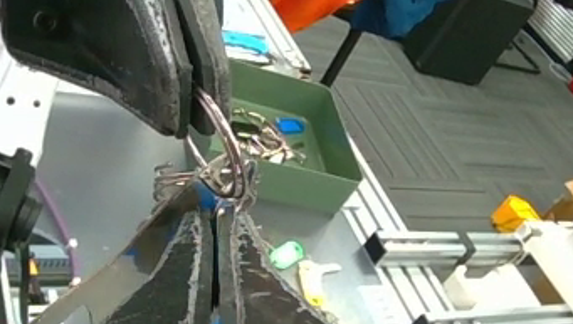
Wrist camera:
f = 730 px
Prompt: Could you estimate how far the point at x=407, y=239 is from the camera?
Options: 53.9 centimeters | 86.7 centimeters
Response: 86.7 centimeters

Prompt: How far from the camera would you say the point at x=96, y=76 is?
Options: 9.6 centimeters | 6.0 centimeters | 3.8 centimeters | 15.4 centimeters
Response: 15.4 centimeters

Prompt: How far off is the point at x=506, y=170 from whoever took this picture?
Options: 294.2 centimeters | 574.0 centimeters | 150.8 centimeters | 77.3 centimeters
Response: 294.2 centimeters

